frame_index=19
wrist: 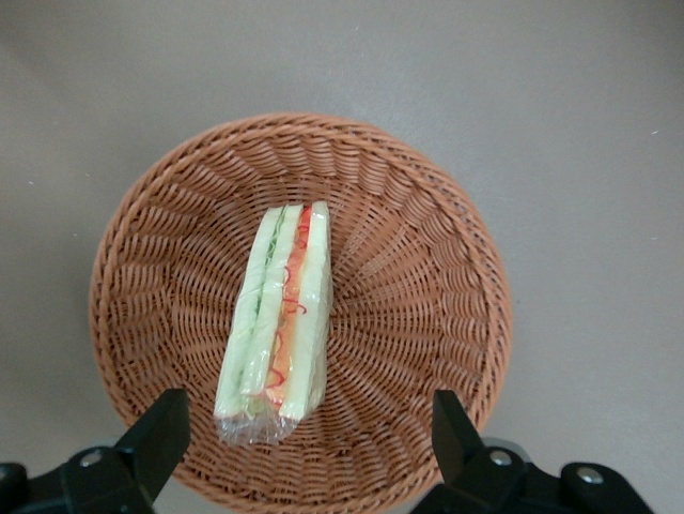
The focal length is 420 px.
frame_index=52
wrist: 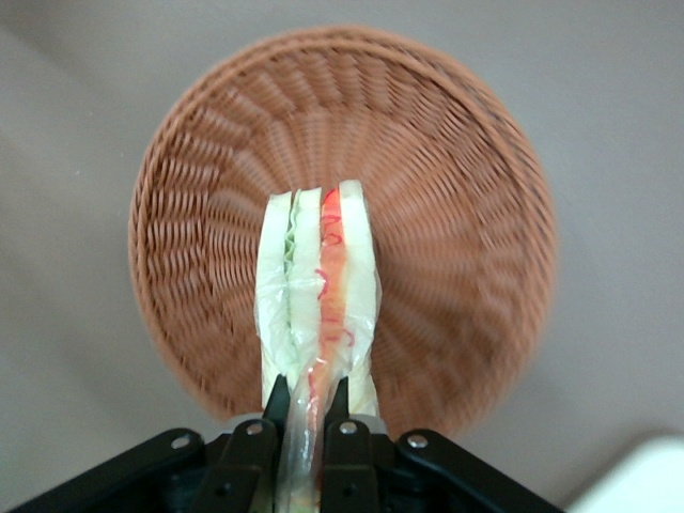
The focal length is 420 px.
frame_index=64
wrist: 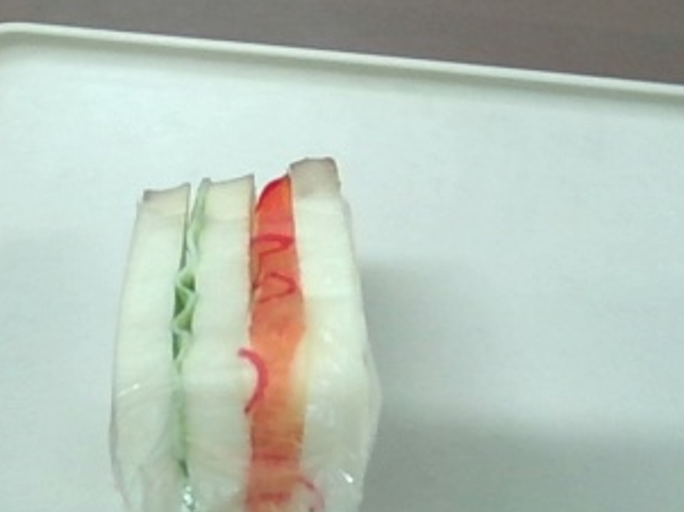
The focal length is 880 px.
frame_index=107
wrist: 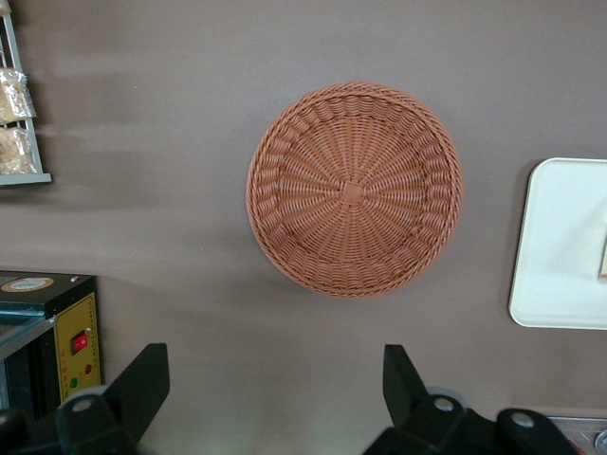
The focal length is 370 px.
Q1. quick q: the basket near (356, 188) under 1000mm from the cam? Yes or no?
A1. Yes.

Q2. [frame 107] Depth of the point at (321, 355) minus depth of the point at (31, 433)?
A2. How much farther the point at (321, 355) is than the point at (31, 433) from the camera: 508mm.

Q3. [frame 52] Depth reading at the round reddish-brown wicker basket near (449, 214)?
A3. In camera coordinates, the round reddish-brown wicker basket near (449, 214) has a depth of 297mm.

